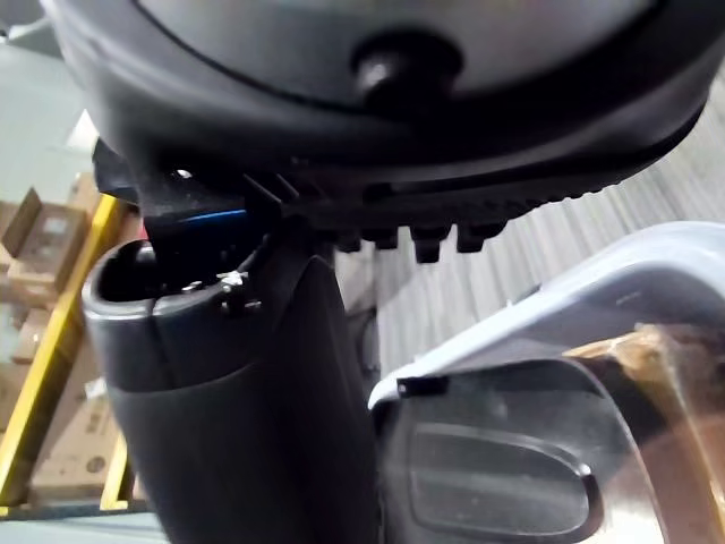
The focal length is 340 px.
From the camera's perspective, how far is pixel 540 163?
0.202 ft

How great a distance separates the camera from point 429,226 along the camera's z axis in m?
0.079

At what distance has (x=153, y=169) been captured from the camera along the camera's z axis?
0.062 meters

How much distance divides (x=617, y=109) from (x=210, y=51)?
0.199 feet

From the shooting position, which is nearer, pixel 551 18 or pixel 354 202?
pixel 551 18

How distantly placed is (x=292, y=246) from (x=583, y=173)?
0.188 feet

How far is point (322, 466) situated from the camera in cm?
6.8

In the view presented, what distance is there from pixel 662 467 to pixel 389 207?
0.182 metres

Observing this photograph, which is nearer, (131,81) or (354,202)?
(131,81)

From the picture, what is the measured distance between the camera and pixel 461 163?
0.060 m

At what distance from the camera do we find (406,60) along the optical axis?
4.7cm

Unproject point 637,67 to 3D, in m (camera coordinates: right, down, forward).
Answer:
(0.038, -0.030, 0.049)

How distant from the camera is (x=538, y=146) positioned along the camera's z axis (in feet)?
0.189

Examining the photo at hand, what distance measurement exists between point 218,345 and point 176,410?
0.043ft

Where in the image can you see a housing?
(499, 499)

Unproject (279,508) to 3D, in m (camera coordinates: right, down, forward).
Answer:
(-0.017, 0.042, 0.063)

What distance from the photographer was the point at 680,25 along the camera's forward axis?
4.7 centimetres
